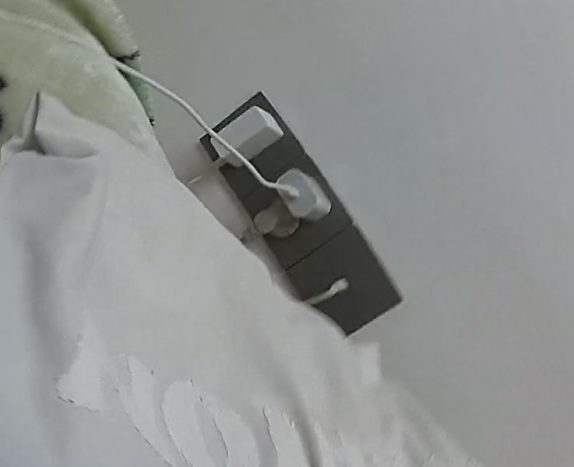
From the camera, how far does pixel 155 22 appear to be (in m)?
0.652

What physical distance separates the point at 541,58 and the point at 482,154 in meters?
0.116

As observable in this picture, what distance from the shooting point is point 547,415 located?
45.7cm

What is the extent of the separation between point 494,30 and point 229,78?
27.7 cm

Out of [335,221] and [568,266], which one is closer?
[568,266]

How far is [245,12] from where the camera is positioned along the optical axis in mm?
610

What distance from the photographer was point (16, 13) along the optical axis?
0.308m

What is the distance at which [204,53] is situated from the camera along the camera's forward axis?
62.1 cm

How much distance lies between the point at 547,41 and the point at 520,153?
11.7 centimetres

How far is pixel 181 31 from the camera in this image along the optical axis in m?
0.637

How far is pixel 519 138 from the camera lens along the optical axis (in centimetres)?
49.5

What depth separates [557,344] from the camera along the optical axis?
46.3 cm

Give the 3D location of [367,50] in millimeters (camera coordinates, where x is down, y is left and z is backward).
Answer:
(-182, -85, -556)

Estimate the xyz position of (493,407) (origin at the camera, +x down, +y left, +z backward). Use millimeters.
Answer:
(141, -186, -475)

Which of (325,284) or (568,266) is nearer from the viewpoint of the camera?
(568,266)

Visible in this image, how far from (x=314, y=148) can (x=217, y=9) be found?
0.674 ft

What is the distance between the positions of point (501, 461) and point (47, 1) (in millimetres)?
502

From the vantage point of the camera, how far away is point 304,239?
552 mm

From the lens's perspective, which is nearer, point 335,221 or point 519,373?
point 519,373

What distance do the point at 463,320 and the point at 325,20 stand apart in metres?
0.320

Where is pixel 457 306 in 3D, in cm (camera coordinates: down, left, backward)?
(5.8, -15.1, -49.8)
